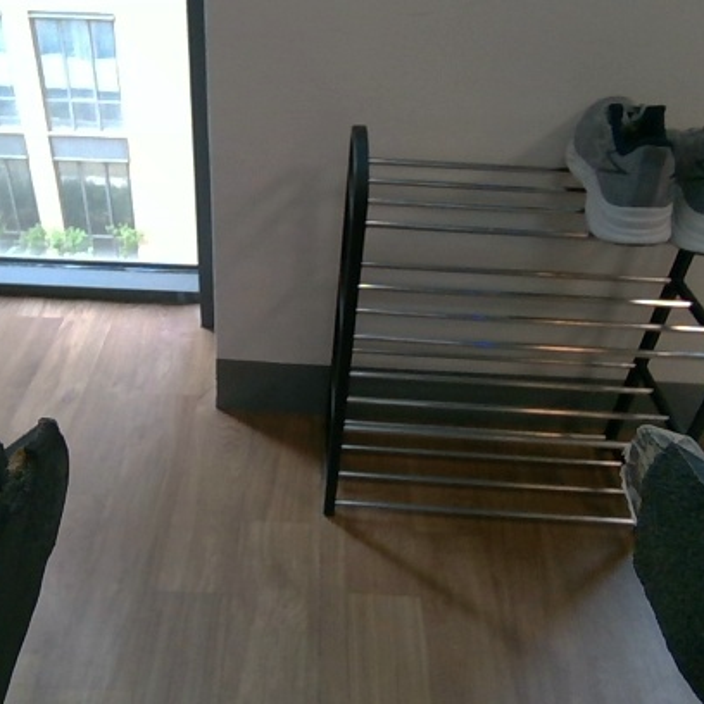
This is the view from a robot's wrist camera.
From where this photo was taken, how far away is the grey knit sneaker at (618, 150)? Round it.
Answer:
~71 centimeters
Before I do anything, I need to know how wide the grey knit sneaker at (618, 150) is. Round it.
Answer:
~11 centimeters
